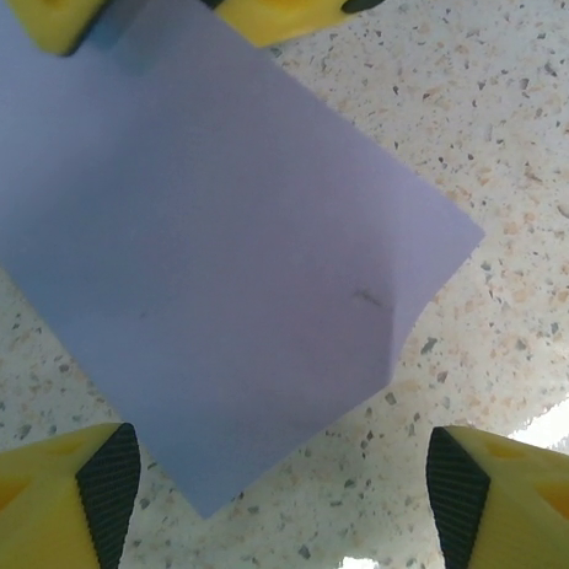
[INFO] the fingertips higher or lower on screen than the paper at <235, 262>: lower
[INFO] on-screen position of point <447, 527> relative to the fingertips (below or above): below
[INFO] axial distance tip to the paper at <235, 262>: 5.3 centimetres
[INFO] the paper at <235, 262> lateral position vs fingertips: left 1.3 centimetres
